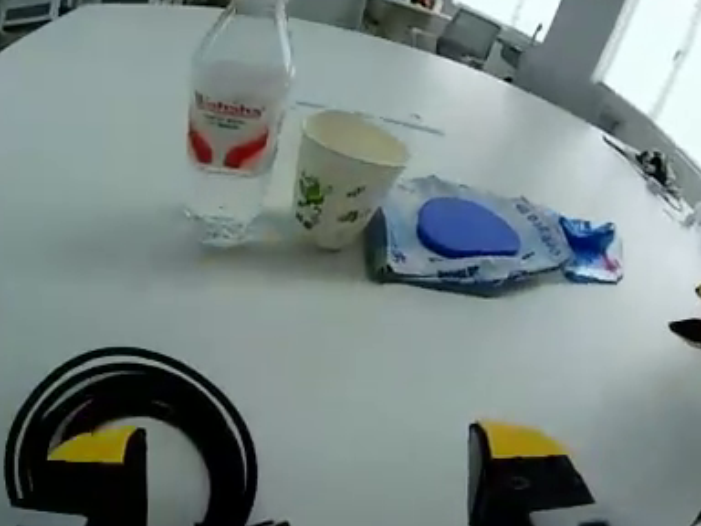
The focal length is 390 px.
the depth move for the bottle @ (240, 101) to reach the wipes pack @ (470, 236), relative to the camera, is farther
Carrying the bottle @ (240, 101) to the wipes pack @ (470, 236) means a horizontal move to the right in the frame.
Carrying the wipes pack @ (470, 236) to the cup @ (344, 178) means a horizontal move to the left in the frame.
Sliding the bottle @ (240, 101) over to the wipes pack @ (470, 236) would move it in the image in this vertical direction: down.
